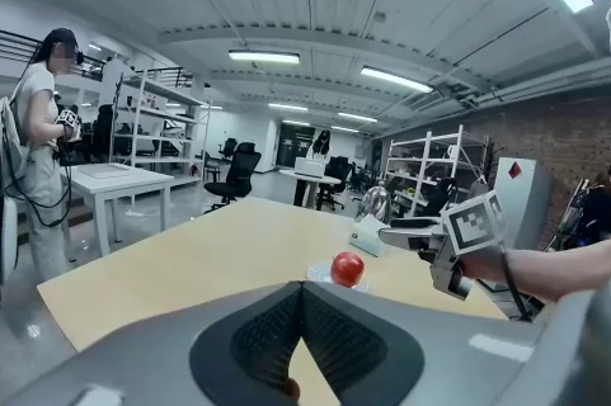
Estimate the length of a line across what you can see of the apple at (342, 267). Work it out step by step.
True size ≈ 7.2 cm
Endpoints: (331, 264), (363, 274)
Apparent size = √((363 - 331)² + (274 - 264)²) = 34 px
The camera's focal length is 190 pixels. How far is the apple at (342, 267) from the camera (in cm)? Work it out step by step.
Depth = focal length × true size / apparent size = 190 × 7.2 / 34 = 40.2 cm
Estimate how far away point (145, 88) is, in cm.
232.8
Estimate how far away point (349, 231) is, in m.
0.794
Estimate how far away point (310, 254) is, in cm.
55.1
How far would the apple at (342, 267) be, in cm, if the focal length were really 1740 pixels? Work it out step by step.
Depth = focal length × true size / apparent size = 1740 × 7.2 / 34 = 368.5 cm
